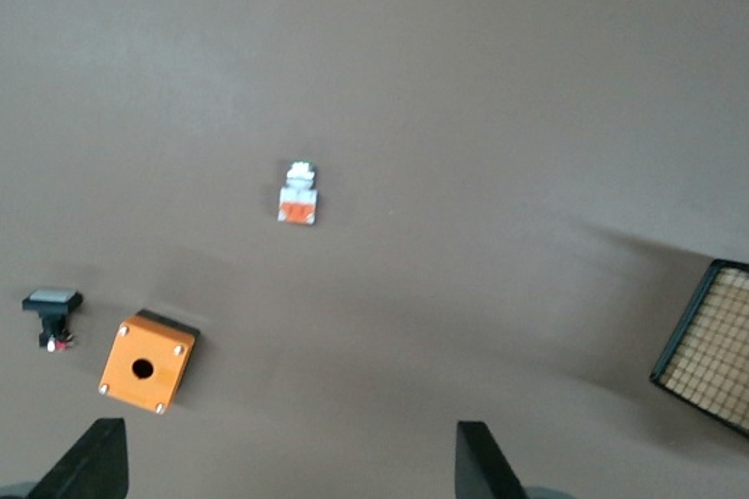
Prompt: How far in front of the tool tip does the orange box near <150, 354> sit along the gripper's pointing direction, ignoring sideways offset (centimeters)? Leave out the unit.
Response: 38.8

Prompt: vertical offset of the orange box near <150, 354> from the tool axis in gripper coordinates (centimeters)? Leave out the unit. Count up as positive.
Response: -8.5

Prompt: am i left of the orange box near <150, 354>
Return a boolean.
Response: false

